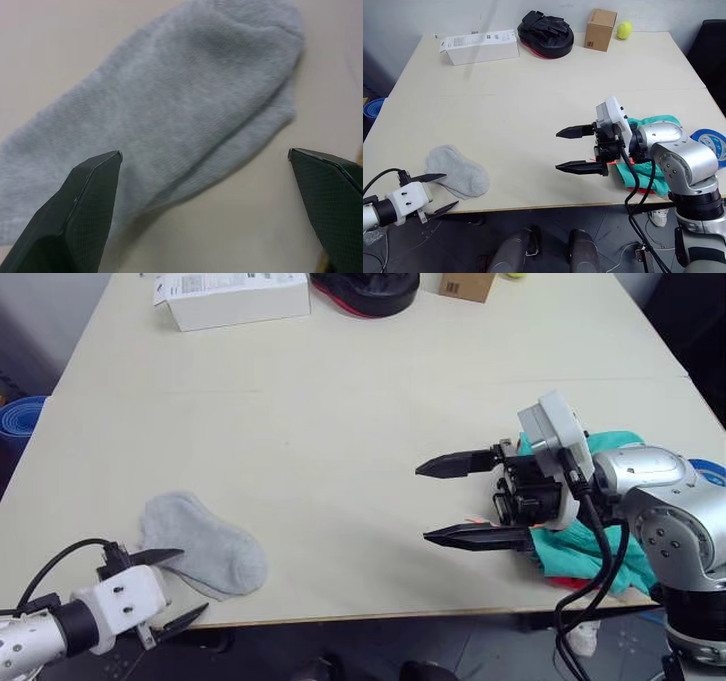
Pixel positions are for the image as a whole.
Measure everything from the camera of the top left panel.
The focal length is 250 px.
From where this photo was taken, how far away is the socks at pixel (158, 113) (mm)?
Answer: 114 millimeters
From where this photo was taken, how far away is pixel (148, 228) (mm)?
Answer: 118 millimeters
From where this photo was taken, how far away is pixel (166, 100) (mm)?
Answer: 113 millimeters
From where this photo was taken, how far away is pixel (36, 171) (mm)?
Answer: 119 millimeters
From where this photo was taken, how far away is pixel (207, 70) (mm)?
Answer: 110 millimeters
